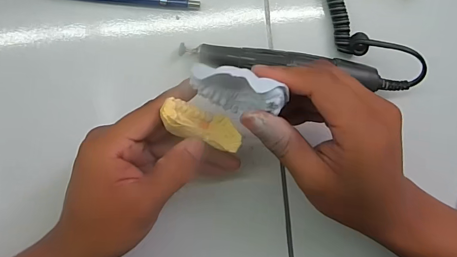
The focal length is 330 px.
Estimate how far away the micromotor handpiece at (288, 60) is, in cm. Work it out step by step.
Opposite edges: (180, 54), (423, 60)
Physical size ~ 19.8 cm
Size in the image = sqrt((423 - 180)**2 + (60 - 54)**2) = 243 px
Distance = focal length * physical size / size in the image = 330 * 19.8 / 243 = 26.9 cm
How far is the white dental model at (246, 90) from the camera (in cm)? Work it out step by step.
Opposite edges: (191, 83), (289, 99)
Physical size ~ 6.4 cm
Size in the image = sqrt((289 - 191)**2 + (99 - 83)**2) = 99 px
Distance = focal length * physical size / size in the image = 330 * 6.4 / 99 = 21.3 cm
